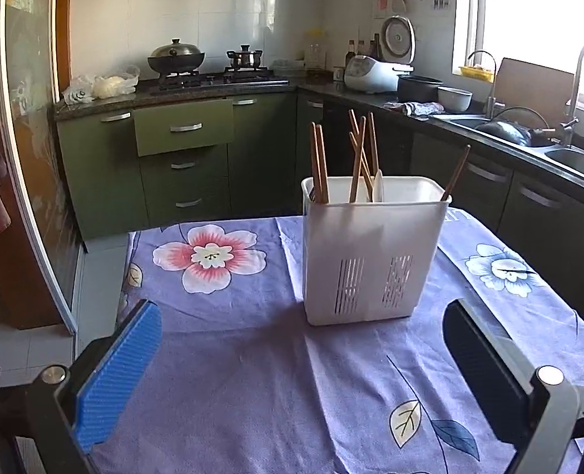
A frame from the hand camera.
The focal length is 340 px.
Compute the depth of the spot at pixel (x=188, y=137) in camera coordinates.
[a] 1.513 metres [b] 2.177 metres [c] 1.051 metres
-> a
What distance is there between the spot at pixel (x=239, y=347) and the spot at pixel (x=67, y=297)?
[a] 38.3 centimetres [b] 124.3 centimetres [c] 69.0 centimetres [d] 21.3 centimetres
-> b
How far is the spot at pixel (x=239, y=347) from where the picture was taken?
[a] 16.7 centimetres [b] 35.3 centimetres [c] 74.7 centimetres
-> b
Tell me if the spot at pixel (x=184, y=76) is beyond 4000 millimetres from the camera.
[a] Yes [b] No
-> b
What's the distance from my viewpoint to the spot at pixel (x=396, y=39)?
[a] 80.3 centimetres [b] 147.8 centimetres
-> b
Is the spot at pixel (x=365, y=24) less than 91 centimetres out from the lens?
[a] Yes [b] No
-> b
